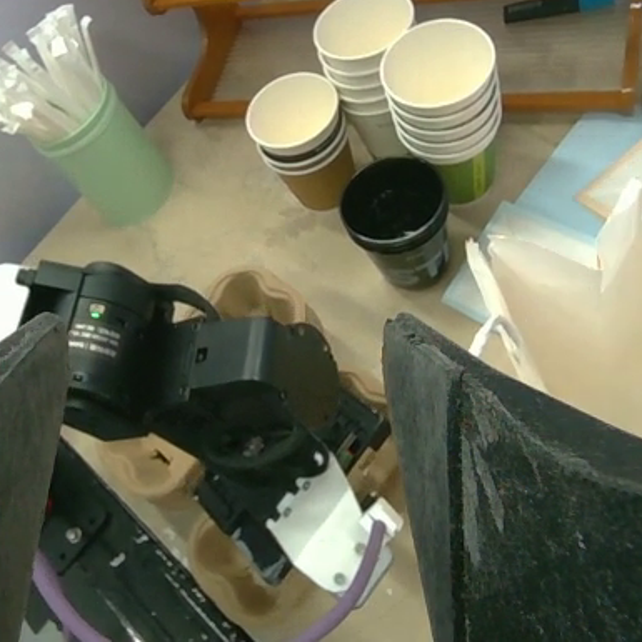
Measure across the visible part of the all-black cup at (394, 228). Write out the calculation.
True span ≈ 11.1 cm
Endpoints: (392, 159), (396, 285)
Apparent span = √((396 − 392)² + (285 − 159)²) = 126 px
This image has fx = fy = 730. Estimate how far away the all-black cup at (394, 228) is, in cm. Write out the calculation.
Depth = focal length × true span ÷ apparent span = 730 × 11.1 ÷ 126 = 64.3 cm
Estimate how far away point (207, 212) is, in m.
0.83
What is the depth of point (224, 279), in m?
0.65
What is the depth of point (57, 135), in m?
0.74
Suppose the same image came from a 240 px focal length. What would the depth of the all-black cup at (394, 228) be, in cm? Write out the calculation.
Depth = focal length × true span ÷ apparent span = 240 × 11.1 ÷ 126 = 21.1 cm
